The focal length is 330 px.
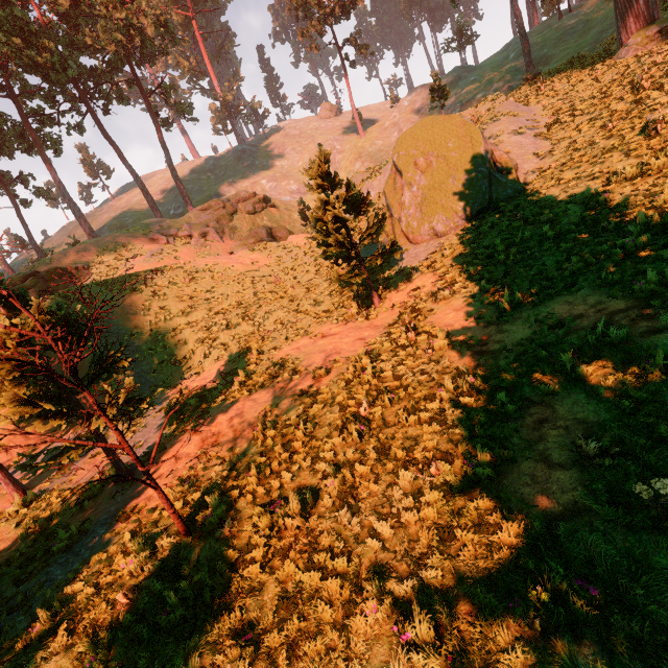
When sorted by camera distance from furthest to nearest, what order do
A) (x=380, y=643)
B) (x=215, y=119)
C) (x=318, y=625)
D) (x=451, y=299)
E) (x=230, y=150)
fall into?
1. (x=215, y=119)
2. (x=230, y=150)
3. (x=451, y=299)
4. (x=318, y=625)
5. (x=380, y=643)

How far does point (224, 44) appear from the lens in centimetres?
6969

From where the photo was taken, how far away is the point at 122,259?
1129 inches

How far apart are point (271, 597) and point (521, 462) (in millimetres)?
4138

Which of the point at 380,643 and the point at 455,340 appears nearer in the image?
the point at 380,643

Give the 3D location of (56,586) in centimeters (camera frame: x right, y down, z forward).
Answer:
(-505, 460, 609)

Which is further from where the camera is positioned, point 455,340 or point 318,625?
point 455,340

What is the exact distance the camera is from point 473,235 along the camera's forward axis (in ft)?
42.7

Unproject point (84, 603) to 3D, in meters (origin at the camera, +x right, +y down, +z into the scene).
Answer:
(-4.04, 4.36, 5.40)

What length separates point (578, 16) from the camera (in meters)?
33.2

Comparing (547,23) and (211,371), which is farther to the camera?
(547,23)

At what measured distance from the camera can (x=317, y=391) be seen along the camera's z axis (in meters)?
9.14

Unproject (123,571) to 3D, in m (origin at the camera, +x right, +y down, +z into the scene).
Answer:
(-3.58, 4.04, 5.68)

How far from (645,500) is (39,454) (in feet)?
34.3

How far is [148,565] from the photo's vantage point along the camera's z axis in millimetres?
5590

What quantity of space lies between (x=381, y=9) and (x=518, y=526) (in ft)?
356

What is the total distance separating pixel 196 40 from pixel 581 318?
306 ft

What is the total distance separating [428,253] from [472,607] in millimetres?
12760

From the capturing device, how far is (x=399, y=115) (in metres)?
44.7

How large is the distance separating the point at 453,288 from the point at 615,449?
7570mm

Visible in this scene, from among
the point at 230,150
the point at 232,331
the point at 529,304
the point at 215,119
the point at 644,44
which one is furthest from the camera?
the point at 215,119

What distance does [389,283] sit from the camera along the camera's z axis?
1462 cm

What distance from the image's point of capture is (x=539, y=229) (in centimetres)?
1123
